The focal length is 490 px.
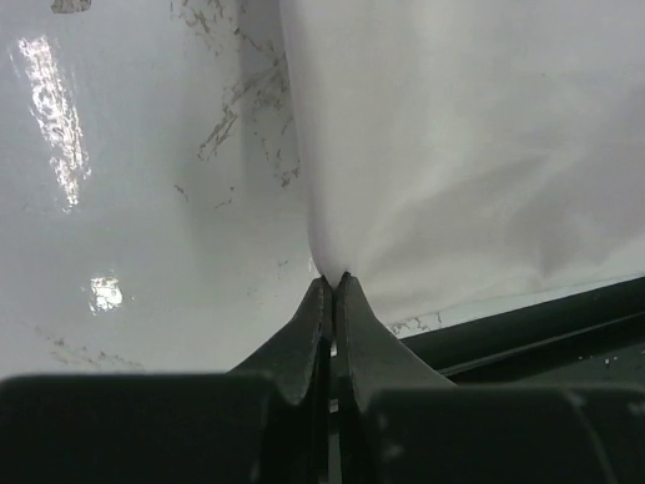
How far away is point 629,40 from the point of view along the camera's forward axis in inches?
7.08

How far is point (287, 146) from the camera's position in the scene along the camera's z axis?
16.9cm

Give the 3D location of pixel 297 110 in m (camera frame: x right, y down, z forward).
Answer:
(-0.008, -0.044, 0.164)

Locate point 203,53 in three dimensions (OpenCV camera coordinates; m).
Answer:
(-0.037, -0.059, 0.151)

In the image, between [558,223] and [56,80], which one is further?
[558,223]

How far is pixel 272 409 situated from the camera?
4.0cm

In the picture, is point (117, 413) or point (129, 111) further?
point (129, 111)

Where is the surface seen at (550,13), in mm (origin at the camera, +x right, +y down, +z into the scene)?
(82, -82, 169)

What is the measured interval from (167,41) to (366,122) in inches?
2.65

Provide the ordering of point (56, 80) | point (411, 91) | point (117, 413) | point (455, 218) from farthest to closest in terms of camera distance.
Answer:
point (455, 218) > point (411, 91) > point (56, 80) > point (117, 413)

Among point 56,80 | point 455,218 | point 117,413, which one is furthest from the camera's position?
point 455,218

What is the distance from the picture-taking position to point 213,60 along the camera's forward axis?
0.153 metres

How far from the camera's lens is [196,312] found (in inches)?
7.15

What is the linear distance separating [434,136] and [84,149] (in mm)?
116

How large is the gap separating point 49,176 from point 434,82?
0.423 ft

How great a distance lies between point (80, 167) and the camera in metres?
0.153

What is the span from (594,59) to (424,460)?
196mm

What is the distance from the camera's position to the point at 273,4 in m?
0.152

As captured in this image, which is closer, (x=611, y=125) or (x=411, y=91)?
(x=411, y=91)

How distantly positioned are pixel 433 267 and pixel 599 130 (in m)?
0.088

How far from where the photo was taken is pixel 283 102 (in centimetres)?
16.3

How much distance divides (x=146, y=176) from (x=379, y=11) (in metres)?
0.092

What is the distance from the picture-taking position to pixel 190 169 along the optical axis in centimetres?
16.3
